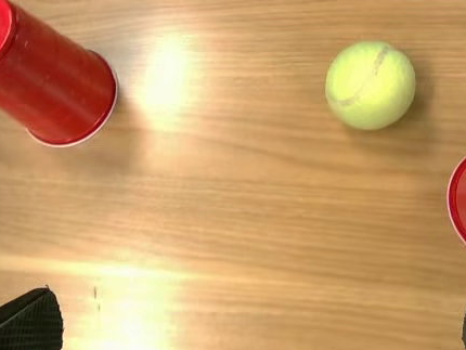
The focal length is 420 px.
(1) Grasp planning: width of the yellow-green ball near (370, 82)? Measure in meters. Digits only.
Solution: 0.06
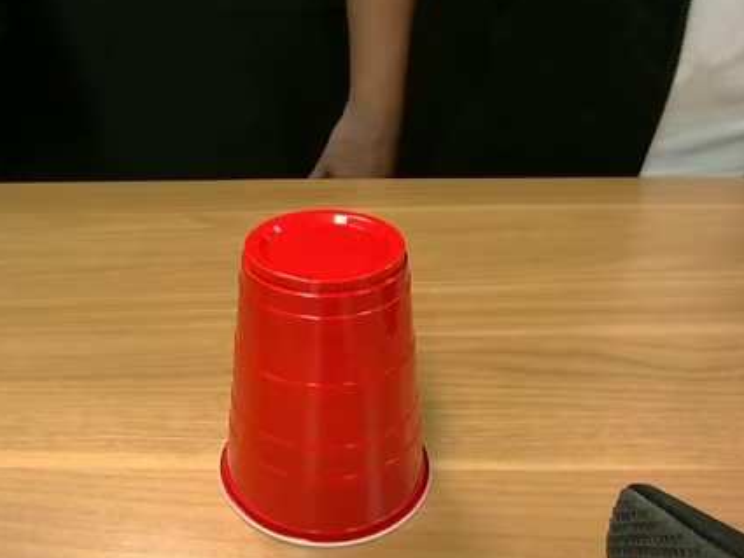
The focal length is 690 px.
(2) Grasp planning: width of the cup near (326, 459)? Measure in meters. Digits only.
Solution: 0.07
